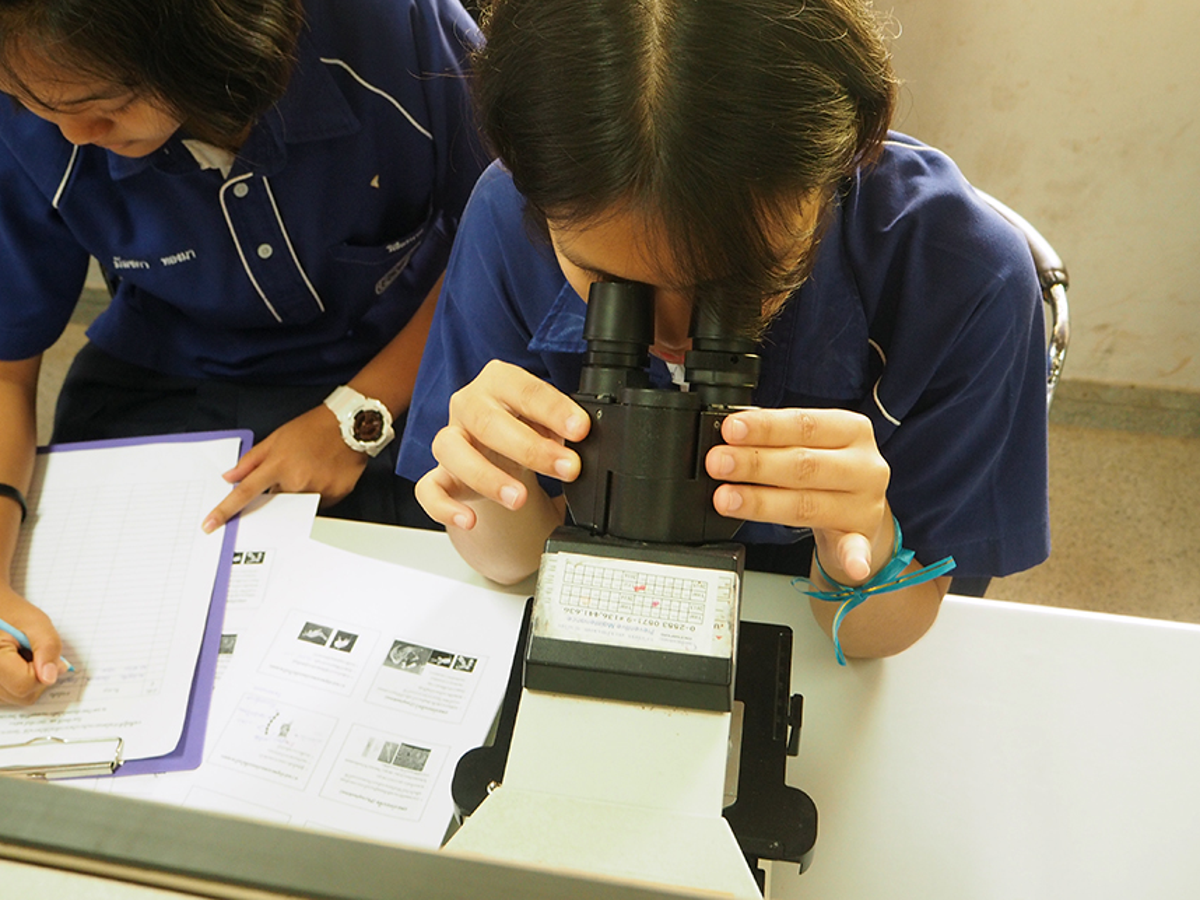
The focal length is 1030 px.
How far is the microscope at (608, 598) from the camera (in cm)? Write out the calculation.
Edge pixels: (647, 288), (543, 869)
Physical size ≈ 36.4 cm
Apparent size = √((647 − 543)² + (869 − 288)²) = 590 px
Depth = focal length × physical size / apparent size = 1030 × 36.4 / 590 = 63.5 cm
